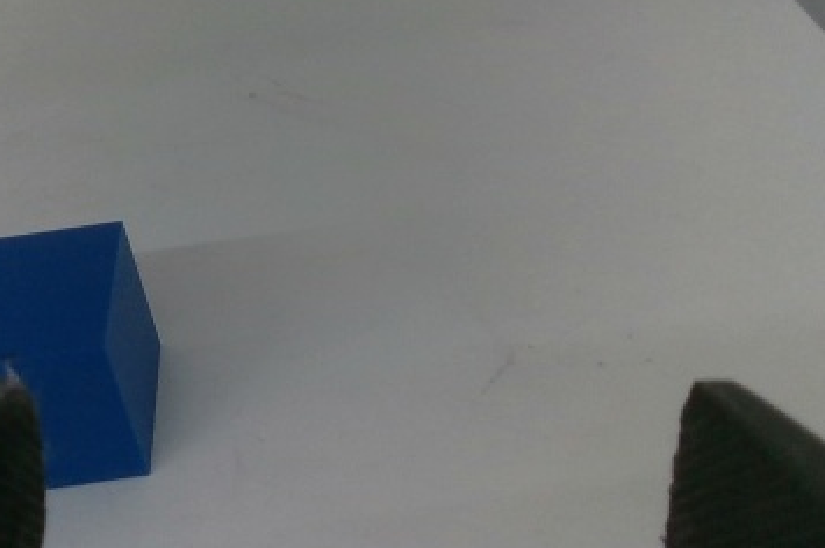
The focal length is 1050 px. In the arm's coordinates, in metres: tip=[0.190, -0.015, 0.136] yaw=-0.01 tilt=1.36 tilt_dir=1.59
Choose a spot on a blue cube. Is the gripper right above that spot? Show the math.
Blue cube: pixel (31, 347)
Spot straight below the gripper: below the picture
Gap right in the picture ≈ -0.081 m
Gap up in the picture ≈ 0.107 m
Picture right, in the arm's axes = (cos(yaw), sin(yaw)) = (cos(-0.01), sin(-0.01)) = (1.000, -0.010)
Picture up, in the arm's axes = (-sin(yaw), cos(yaw)) = (0.010, 1.000)
Move = gap right × picture right + gap up × picture up = -0.081 × (1.000, -0.010) + 0.107 × (0.010, 1.000) = (-0.080, 0.108) m
Goal = tip + move = (0.190, -0.015) + (-0.080, 0.108) = (0.110, 0.093) m
Distance to move = √((-0.080)² + 0.108²) = 0.134 m
Lined up (within 0.02 m)? 0.134 ≥ 0.02, so no
